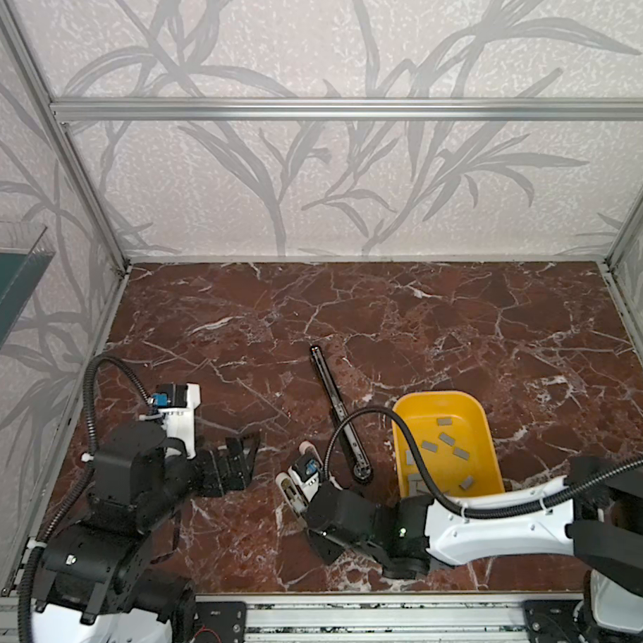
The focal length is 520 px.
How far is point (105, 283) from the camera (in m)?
1.227
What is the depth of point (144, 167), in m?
1.078
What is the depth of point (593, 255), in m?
1.284
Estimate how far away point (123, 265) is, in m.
1.253
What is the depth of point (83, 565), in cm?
47.8
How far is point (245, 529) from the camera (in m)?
0.849
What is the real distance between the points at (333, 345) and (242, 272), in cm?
30.4
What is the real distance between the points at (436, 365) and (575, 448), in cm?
29.4
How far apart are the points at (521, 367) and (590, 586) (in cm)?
46.1
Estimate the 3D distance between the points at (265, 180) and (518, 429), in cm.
71.7
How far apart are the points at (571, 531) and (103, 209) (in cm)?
107.8
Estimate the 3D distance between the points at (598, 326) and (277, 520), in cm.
77.7
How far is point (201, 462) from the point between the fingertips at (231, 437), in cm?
10.3
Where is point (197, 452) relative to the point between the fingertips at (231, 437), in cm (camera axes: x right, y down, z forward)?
-1.8, -0.8, -10.4
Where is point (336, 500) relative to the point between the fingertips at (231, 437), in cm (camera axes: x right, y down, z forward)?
15.0, 4.8, -10.9
